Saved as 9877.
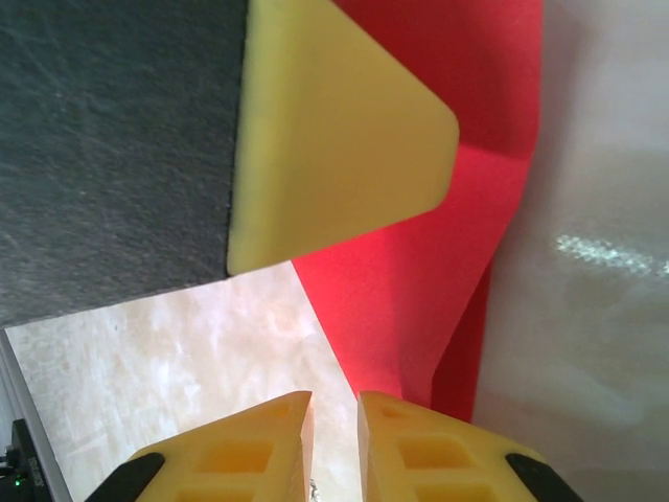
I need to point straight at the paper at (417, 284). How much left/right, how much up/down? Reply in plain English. Adjust 19 millimetres right and 23 millimetres up.
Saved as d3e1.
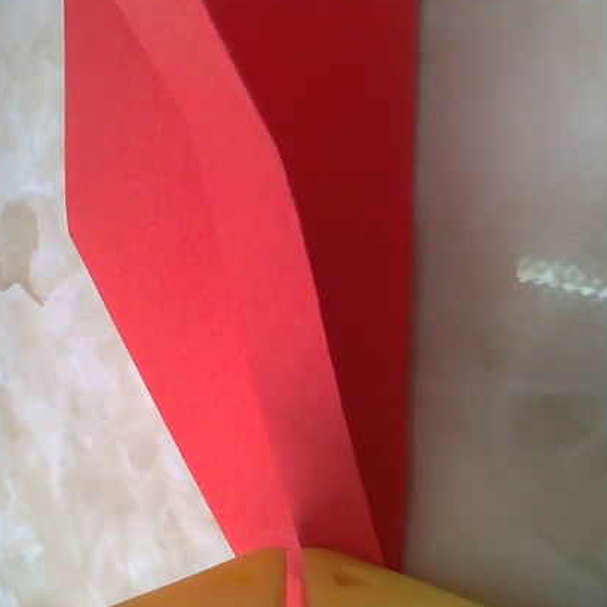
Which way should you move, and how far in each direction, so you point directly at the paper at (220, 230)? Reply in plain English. 12 millimetres left and 51 millimetres up.
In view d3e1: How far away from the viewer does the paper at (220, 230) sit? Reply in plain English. Somewhere near 89 millimetres.
